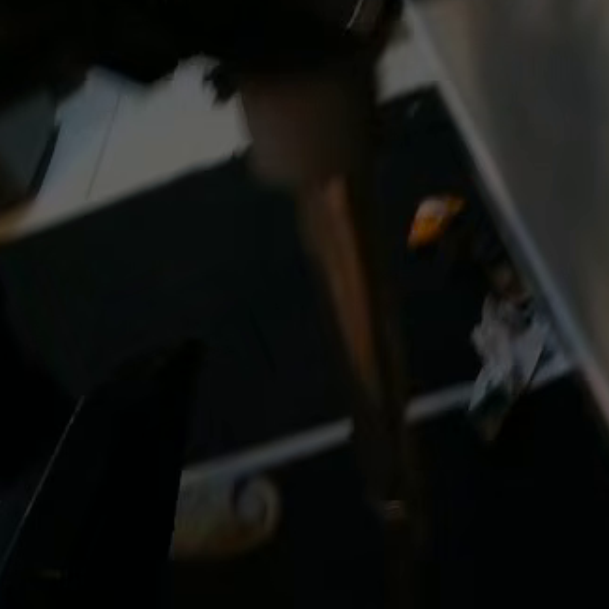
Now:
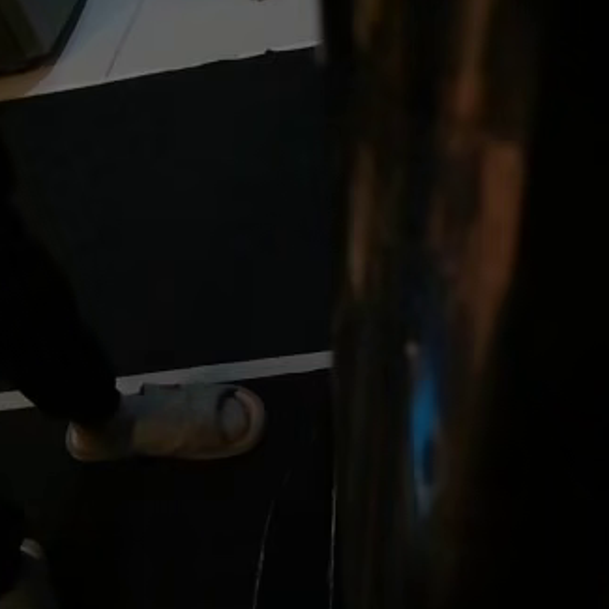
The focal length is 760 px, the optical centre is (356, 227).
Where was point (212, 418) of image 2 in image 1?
[229, 513]
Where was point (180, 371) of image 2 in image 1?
[193, 473]
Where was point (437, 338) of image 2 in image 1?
moved
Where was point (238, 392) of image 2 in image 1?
[251, 482]
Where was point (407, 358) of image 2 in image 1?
moved
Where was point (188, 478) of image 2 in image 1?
[215, 577]
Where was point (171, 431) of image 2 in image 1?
[191, 533]
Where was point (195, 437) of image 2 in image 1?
[216, 534]
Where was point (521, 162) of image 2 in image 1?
moved
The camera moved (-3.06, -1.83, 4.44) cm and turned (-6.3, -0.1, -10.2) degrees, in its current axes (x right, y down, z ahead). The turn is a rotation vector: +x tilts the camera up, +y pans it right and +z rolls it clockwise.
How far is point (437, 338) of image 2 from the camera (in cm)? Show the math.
Match in image 1: it moved, so can't triangulate
Estimated depth ≈ 8.1 cm
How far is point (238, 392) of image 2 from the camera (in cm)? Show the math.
Match in image 1: (251, 482)
Lens distortion: small
Corrected for the turn = (251, 482) rotated by (6.3, 0.1, 10.2) degrees = (220, 371)
Shift in y = 371 − 392 = -21 px
Pixels from centre = 371 − 227 = 144 px
Depth = (focal length × move down − pixels from centre × move ahead) ÷ shift = (760 × (-1.83) − 144 × 4.44) ÷ (-21) = (-1390.8 − 639.36) ÷ (-21) = -2030.16 ÷ (-21) = 96.7 cm
